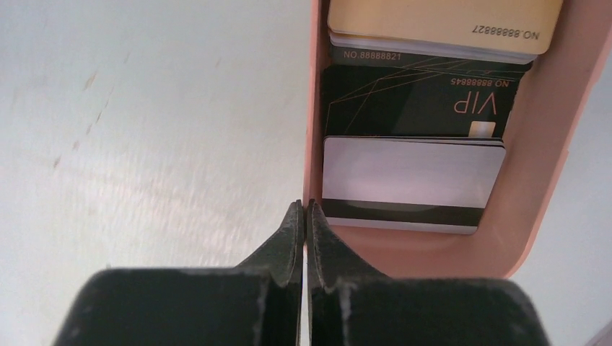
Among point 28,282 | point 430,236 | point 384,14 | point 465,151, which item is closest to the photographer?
point 384,14

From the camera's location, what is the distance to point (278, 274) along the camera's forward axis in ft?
0.229

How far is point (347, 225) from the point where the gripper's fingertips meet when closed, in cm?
3.2

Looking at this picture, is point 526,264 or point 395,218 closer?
point 395,218

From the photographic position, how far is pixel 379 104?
14.4 cm

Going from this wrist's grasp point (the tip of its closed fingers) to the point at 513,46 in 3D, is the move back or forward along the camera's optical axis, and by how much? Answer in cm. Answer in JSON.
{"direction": "back", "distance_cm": 2.4}

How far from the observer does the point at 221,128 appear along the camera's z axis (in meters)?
0.172

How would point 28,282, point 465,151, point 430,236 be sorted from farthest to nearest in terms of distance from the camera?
1. point 28,282
2. point 430,236
3. point 465,151

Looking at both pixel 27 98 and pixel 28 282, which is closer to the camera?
pixel 27 98

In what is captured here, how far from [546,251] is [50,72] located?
0.302m

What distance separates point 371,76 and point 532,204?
0.093 meters

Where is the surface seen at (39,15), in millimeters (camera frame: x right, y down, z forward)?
(-136, -80, 156)

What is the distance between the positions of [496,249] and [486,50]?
95mm

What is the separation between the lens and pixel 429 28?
0.125 meters

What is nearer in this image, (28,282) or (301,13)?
(301,13)

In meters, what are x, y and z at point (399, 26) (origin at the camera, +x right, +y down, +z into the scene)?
(0.037, -0.060, 0.126)

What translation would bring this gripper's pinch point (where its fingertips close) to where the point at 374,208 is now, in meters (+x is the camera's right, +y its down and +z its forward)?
(0.036, 0.002, 0.015)

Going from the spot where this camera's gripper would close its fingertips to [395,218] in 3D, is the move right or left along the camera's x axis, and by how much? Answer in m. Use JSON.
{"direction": "right", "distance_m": 0.048}

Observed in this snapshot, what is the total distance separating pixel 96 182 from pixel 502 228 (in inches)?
9.25

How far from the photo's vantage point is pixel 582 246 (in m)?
0.180

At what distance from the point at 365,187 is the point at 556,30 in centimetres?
10.5

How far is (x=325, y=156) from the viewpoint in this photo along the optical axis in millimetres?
152

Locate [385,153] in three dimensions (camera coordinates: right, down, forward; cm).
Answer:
(3.7, -0.9, 15.1)

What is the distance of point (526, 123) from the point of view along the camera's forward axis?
0.143m

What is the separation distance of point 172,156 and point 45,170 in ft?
0.291

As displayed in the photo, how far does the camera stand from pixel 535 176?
13.8 cm

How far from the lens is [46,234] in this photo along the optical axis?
217mm
